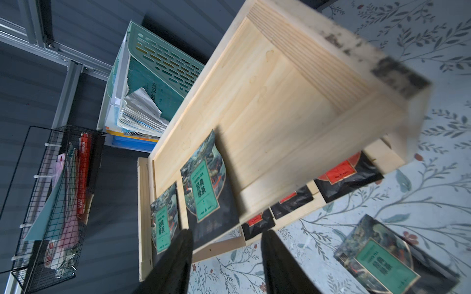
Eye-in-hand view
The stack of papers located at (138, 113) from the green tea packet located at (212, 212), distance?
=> Roughly 0.296 m.
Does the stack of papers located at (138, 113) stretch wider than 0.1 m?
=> nope
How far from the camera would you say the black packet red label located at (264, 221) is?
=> Depth: 0.324 m.
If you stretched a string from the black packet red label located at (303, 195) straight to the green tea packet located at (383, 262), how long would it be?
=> Close to 0.117 m.
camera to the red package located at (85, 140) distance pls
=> About 0.447 m.
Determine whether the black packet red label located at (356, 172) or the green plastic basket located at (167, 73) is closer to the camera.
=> It looks like the black packet red label is nearer.
